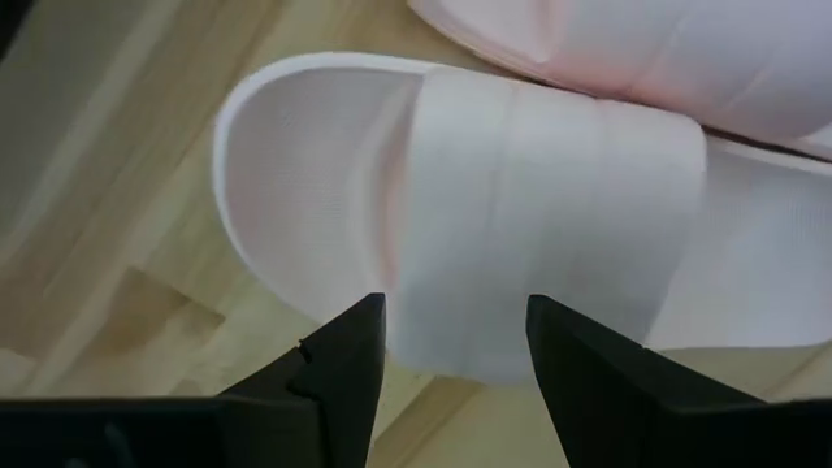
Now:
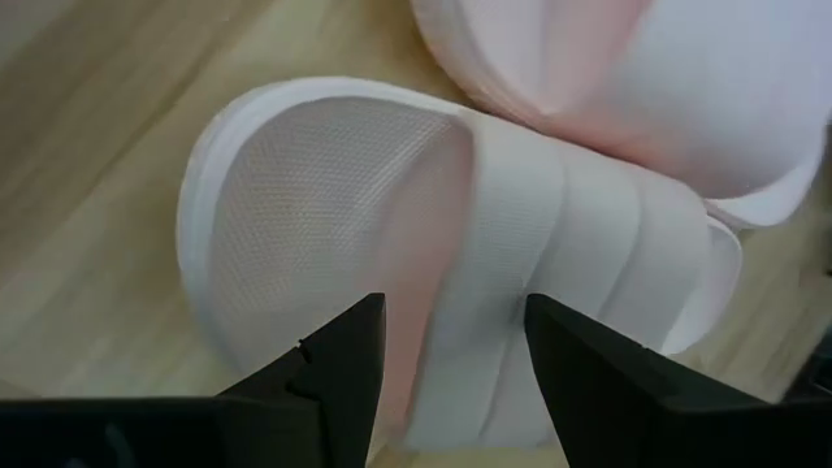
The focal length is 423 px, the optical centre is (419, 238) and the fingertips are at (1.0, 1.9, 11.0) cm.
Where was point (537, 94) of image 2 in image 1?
[530, 44]
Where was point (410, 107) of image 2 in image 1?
[377, 71]
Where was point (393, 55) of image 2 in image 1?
[401, 28]
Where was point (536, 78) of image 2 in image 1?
[528, 29]
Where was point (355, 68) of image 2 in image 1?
[366, 44]
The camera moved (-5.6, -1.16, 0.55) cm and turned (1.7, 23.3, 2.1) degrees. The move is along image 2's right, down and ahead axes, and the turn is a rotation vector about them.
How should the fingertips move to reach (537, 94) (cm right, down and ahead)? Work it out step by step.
In image 1: (530, 44)
Lens distortion: small
With the camera's turn undone = (530, 44) rotated by (-1.7, -23.3, -2.1) degrees = (348, 62)
Parallax in x = 348 − 537 = -189 px
Pixels from centre = 348 − 419 = -71 px
Depth = (focal length × move right − pixels from centre × move ahead) / parallax = (423 × (-5.6) − (-71) × 0.55) / (-189) = (-2368.8 − (-39.05)) / (-189) = -2329.75 / (-189) = 12.3 cm
Right of the camera = (x − centre x) × depth / focal length = (537 − 419) × 12.3 / 423 = 3.4 cm
Down from the camera = (y − centre y) × depth / focal length = (94 − 238) × 12.3 / 423 = -4.2 cm
Offset = (right, down, depth) − fingertips = (3.4, -4.2, 12.3) − (1.0, 1.9, 11.0) = (2.4, -6.1, 1.3) cm
Would closing now pinch that exact spot? no
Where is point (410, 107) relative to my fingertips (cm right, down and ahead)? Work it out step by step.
In image 1: (377, 71)
Lens distortion: small
With the camera's turn undone = (377, 71) rotated by (-1.7, -23.3, -2.1) degrees = (179, 69)
Parallax in x = 179 − 410 = -231 px
Pixels from centre = 179 − 419 = -240 px
Depth = (focal length × move right − pixels from centre × move ahead) / parallax = (423 × (-5.6) − (-240) × 0.55) / (-231) = (-2368.8 − (-132)) / (-231) = -2236.8 / (-231) = 9.7 cm
Right of the camera = (x − centre x) × depth / focal length = (410 − 419) × 9.7 / 423 = -0.2 cm
Down from the camera = (y − centre y) × depth / focal length = (107 − 238) × 9.7 / 423 = -3.0 cm
Offset = (right, down, depth) − fingertips = (-0.2, -3.0, 9.7) − (1.0, 1.9, 11.0) = (-1.2, -4.9, -1.3) cm
Would closing now pinch that exact spot? no
